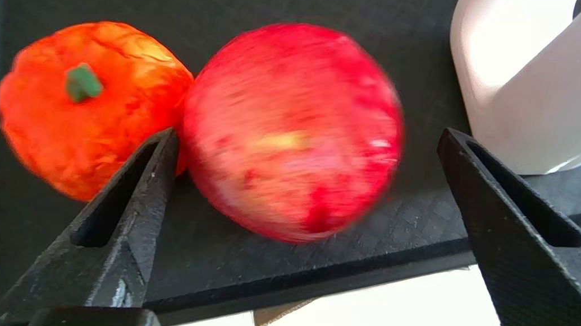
- Based on this photo, what's the distance between the surface at <87, 147> and the green stem at <83, 83>? [centimeters] Just the number.
= 2.4
- From this vantage point, how far off is the green stem at <83, 83>? [centimeters] Just the number.
= 13.5
- Distance of the surface at <87, 147> from the lens? [centimeters] Just the number.
= 13.6
- What distance separates the surface at <221, 27> from the camera? [centimeters] Just the number.
= 20.1
- Depth to the surface at <195, 45>, please. [centimeters] Just the number.
= 19.9
- Could you check which is nearer to the camera, the surface at <108, 33> or the surface at <16, 245>?
= surface at <108, 33>
- Say the depth of the surface at <202, 315>. [centimeters] Just the number.
= 15.8
